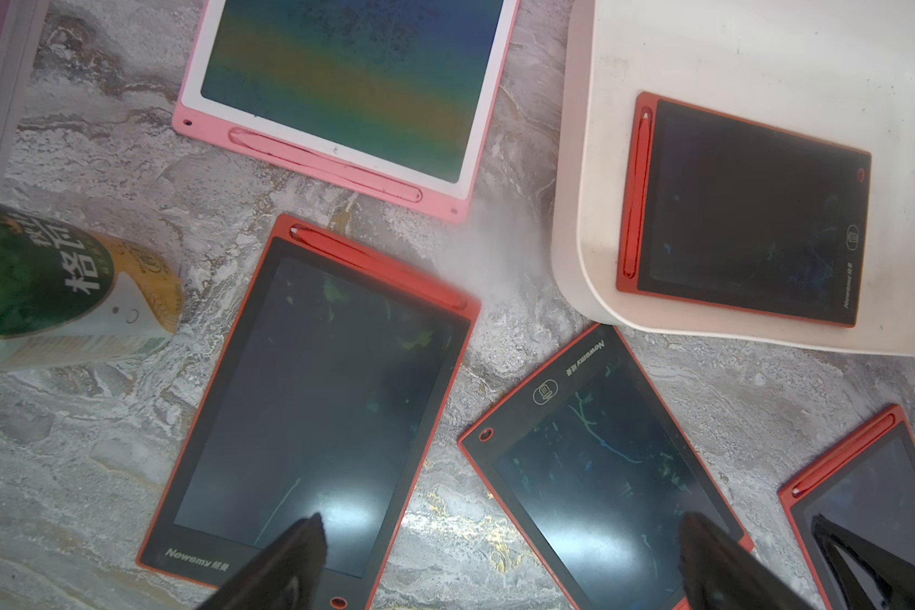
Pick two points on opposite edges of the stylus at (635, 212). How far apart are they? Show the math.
True size ≈ 12.2 cm
Endpoints: (628, 278), (647, 108)
Size in the image = √((647 − 628)² + (278 − 108)²) = 171 px
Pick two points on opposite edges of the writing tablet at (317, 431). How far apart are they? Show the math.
True size ≈ 14.2 cm
Endpoints: (207, 388), (417, 471)
Size in the image = √((417 − 207)² + (471 − 388)²) = 226 px
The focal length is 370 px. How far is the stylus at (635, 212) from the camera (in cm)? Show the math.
Distance = focal length × true size / size in the image = 370 × 12.2 / 171 = 26.4 cm
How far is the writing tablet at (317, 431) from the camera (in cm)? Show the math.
Distance = focal length × true size / size in the image = 370 × 14.2 / 226 = 23.2 cm
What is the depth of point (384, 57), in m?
0.252
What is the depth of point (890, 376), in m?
0.336
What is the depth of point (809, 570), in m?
0.320
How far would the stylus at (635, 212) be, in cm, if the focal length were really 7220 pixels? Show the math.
Distance = focal length × true size / size in the image = 7220 × 12.2 / 171 = 515.1 cm
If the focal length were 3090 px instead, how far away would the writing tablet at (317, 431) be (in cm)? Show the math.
Distance = focal length × true size / size in the image = 3090 × 14.2 / 226 = 194.2 cm
